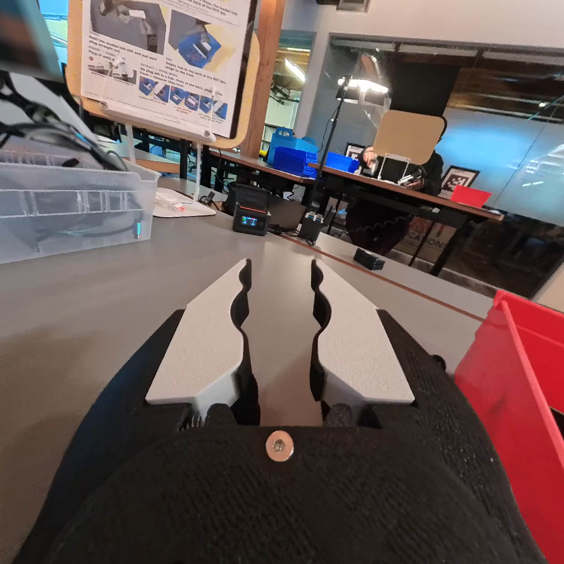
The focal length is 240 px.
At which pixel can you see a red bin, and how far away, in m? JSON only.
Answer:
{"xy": [518, 397], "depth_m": 0.121}

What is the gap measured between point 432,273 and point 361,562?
2.145m

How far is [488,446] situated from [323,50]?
4592mm

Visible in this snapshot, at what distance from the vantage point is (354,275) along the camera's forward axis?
0.460 meters

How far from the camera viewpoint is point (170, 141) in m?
2.332

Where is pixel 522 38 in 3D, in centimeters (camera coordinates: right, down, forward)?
(246.8, -250.4, 242.9)

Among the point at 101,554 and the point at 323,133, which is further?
the point at 323,133

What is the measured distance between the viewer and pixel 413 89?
1.247 metres

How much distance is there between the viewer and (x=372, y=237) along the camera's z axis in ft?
6.652

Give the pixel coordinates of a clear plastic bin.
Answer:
[73, 210]

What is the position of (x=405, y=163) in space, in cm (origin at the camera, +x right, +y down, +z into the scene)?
(77.3, -74.3, 148.4)

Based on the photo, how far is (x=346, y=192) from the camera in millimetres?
1679

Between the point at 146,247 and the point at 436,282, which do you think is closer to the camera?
the point at 146,247

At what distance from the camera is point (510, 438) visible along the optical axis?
0.118 meters

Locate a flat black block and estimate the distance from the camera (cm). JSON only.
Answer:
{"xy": [368, 258], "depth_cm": 51.2}

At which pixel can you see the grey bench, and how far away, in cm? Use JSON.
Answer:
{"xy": [91, 305], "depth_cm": 22.8}

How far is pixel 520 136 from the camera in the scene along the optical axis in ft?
8.909

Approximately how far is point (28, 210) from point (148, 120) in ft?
1.083

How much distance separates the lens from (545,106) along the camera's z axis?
8.442ft

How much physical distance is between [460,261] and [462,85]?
215.6 centimetres

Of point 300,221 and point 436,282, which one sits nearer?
point 436,282
